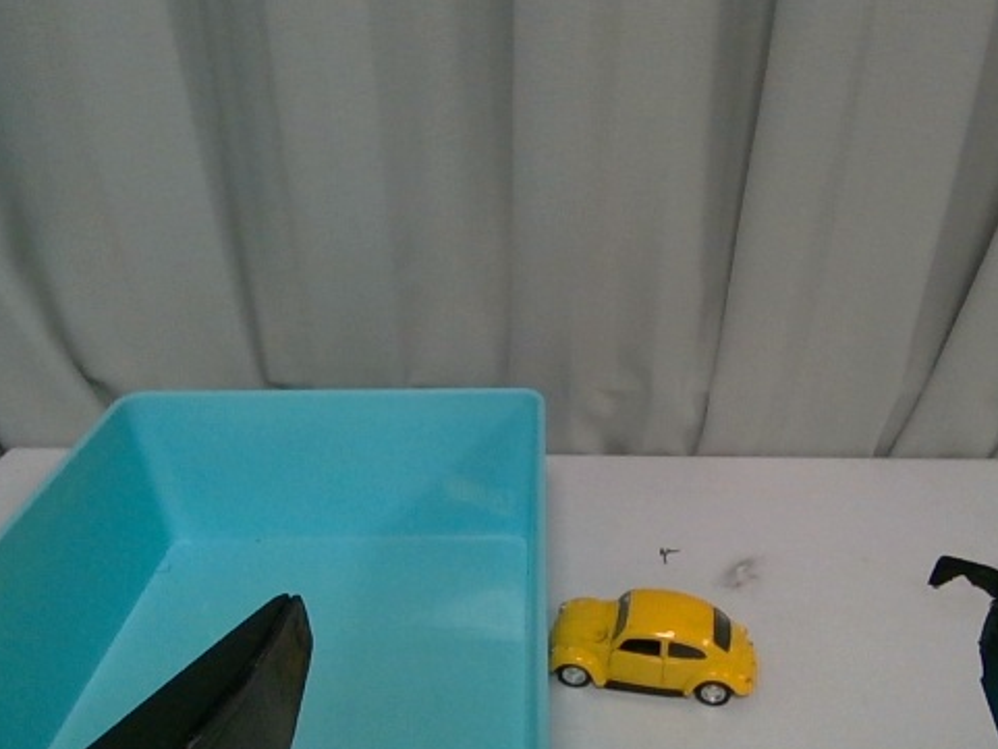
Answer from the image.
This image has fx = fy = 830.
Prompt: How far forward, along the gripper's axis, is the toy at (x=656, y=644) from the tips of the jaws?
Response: Estimated 219 millimetres.

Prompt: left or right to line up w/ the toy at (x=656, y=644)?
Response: Going by the photo, right.

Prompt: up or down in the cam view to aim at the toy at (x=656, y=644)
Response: Down, in the camera frame.

